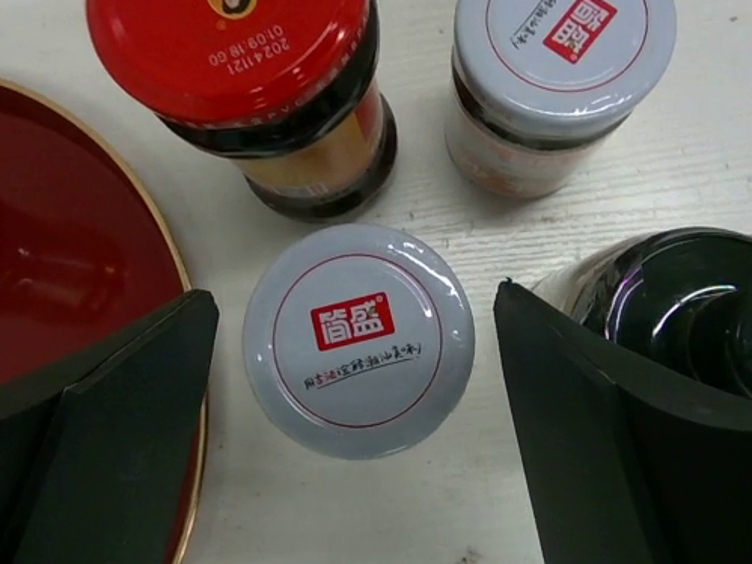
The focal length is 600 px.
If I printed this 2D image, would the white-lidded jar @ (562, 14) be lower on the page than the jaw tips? no
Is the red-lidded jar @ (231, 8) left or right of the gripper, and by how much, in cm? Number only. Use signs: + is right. -2.6
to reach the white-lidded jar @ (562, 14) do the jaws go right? yes
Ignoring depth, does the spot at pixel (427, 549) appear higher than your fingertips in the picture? no
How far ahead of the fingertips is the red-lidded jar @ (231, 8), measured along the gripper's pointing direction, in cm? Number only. 3.9
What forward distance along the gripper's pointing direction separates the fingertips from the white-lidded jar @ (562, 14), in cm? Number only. 6.9
